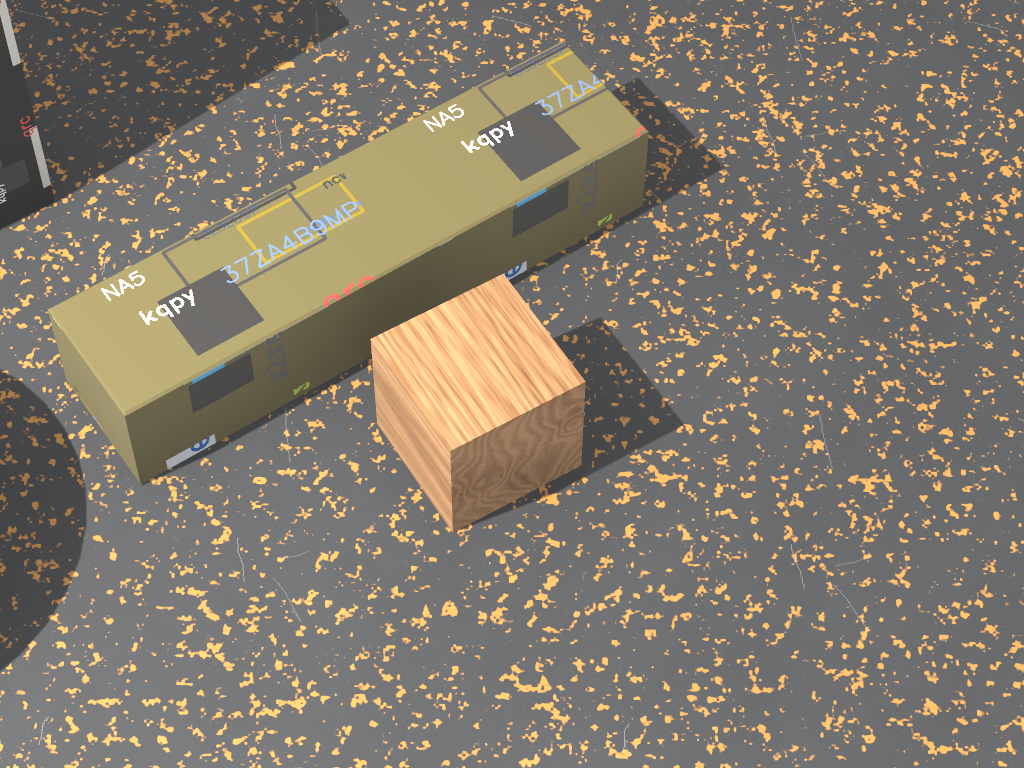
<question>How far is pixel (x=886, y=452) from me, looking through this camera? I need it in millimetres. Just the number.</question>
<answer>729</answer>
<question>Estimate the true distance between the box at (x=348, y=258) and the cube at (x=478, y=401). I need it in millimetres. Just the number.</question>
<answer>69</answer>
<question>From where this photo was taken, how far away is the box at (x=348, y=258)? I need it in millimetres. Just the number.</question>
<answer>721</answer>
